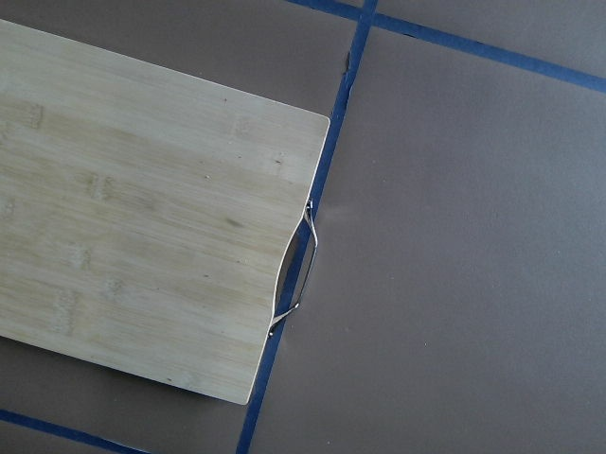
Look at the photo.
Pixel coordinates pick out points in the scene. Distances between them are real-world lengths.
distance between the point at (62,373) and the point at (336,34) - 14 inches.
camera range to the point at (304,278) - 14 inches.
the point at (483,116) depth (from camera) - 14 inches.
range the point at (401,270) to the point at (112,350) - 10 inches.
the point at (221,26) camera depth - 14 inches.
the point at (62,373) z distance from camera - 15 inches.
